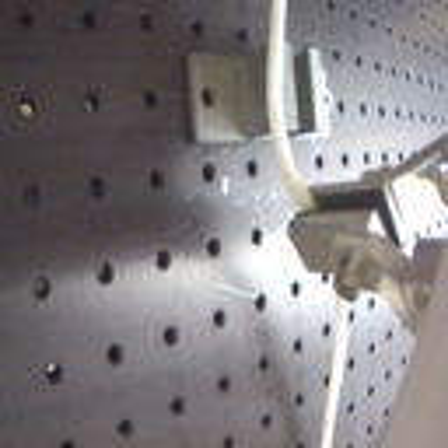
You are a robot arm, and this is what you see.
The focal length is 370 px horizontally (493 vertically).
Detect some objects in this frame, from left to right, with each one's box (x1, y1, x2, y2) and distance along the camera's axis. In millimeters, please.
1. metal pegboard: [0, 0, 448, 448]; 145 mm
2. grey metal bracket: [189, 46, 332, 144]; 158 mm

